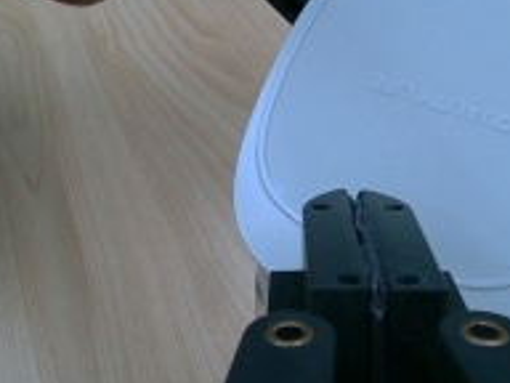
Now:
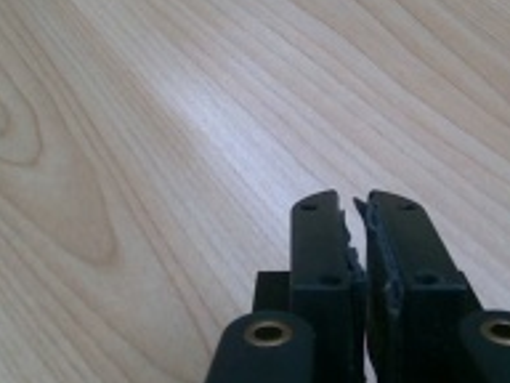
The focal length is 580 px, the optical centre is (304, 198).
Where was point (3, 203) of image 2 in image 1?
out of view
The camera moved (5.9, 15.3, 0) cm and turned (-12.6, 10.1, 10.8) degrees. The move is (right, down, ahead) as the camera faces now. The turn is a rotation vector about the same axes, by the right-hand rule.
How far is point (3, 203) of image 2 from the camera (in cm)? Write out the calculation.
Match in image 1: out of view, so can't triangulate
Depth by eye ~ 14.4 cm
